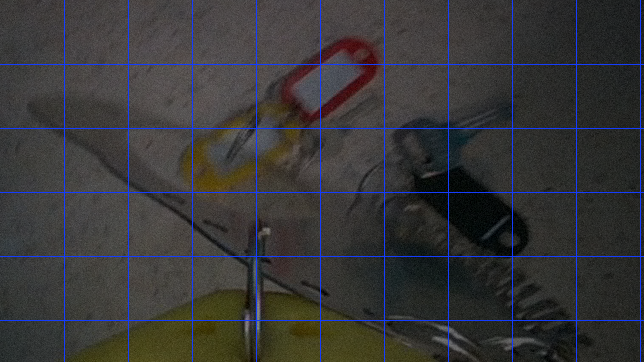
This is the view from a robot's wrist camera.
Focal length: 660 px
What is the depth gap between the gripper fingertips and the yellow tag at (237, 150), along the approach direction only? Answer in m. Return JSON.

{"answer_m": 0.153}

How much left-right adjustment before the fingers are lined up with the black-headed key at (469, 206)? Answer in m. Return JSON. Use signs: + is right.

{"right_m": 0.081}

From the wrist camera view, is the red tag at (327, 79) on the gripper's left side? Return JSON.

{"answer": false}

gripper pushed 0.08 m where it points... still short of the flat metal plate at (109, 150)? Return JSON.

{"answer": true}

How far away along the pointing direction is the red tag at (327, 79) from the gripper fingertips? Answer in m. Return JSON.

{"answer_m": 0.178}

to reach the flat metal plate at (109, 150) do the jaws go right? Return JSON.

{"answer": false}

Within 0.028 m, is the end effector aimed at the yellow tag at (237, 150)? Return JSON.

{"answer": false}

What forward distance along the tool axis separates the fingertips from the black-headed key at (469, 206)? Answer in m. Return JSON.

{"answer_m": 0.134}

